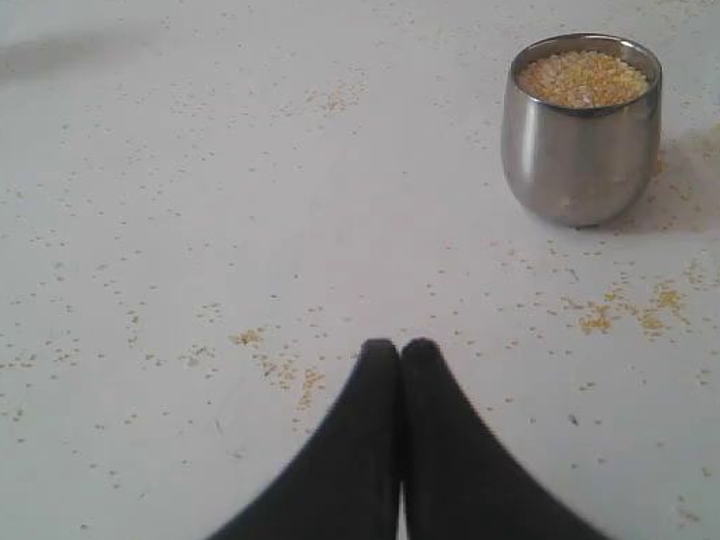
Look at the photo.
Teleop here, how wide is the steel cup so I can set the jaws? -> About 7.0 centimetres
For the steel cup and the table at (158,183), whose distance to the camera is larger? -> The table
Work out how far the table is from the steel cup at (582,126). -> About 25.4 centimetres
